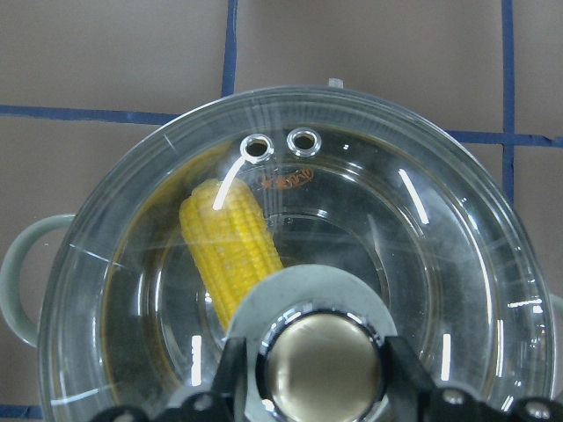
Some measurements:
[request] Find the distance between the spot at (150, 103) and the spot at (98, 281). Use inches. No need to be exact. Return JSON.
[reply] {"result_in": 7}
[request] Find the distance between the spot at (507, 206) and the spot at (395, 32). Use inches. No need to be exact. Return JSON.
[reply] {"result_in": 8}
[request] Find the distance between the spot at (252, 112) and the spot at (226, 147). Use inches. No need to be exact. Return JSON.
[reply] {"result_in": 1}
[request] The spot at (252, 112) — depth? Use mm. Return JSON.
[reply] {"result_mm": 207}
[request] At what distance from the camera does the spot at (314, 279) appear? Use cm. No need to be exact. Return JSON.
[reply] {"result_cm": 15}
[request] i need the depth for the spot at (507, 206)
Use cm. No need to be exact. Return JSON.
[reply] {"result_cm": 20}
